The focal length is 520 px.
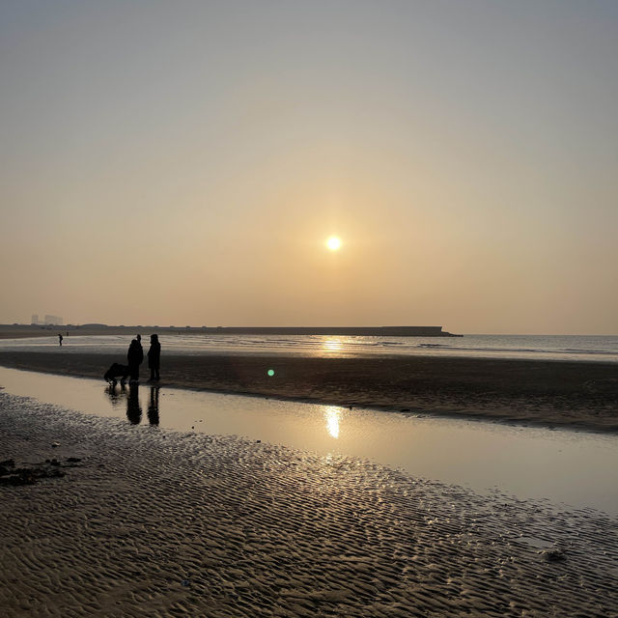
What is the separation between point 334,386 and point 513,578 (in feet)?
70.8

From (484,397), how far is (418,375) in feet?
33.2

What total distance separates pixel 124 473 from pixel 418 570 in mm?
6617

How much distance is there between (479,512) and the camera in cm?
832

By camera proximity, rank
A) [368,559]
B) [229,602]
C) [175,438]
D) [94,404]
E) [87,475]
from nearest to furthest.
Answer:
[229,602], [368,559], [87,475], [175,438], [94,404]

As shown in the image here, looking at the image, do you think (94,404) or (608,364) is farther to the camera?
(608,364)

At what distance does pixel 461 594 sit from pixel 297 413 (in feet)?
44.7

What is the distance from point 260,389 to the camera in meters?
26.3

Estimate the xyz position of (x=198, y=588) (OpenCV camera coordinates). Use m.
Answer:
(-1.21, 3.06, 5.71)

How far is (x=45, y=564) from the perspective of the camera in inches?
245

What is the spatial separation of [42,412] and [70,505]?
450 inches

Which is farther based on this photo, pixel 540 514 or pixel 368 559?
pixel 540 514

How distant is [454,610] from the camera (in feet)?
17.3

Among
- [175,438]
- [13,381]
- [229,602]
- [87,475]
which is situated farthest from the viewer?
[13,381]

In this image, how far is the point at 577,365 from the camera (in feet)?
141

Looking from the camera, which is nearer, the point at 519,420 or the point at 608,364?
the point at 519,420

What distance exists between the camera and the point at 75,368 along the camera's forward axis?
130ft

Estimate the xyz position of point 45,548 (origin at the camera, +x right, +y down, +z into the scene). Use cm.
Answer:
(-337, 307, 667)

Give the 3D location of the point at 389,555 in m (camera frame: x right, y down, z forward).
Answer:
(1.02, 3.11, 6.58)

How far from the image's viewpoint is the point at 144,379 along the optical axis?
1232 inches

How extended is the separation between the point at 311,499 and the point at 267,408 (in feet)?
37.7

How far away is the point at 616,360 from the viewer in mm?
52906

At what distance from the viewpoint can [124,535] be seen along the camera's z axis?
7.19m
